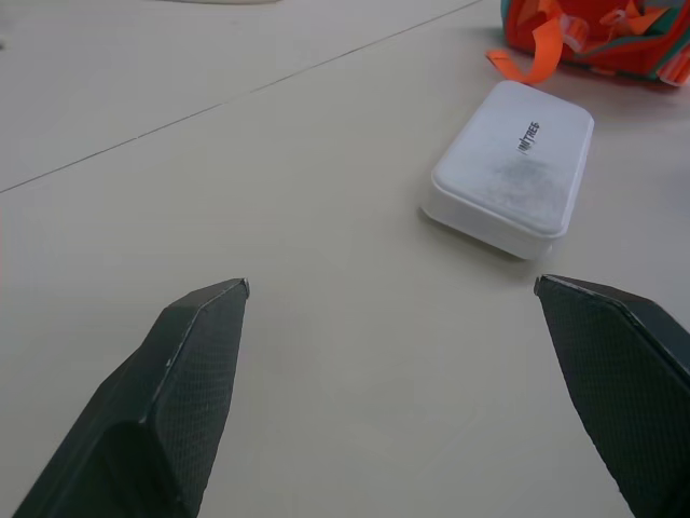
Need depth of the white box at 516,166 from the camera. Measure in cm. It's roughly 23.8 cm from the lens.
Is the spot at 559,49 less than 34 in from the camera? yes
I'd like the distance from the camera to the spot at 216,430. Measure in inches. 3.0 in, roughly.
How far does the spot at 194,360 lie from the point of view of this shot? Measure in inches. 2.7 in, roughly.
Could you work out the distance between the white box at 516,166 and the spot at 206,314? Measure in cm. ~21.3 cm
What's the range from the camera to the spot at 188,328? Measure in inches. Estimated at 2.7 in.
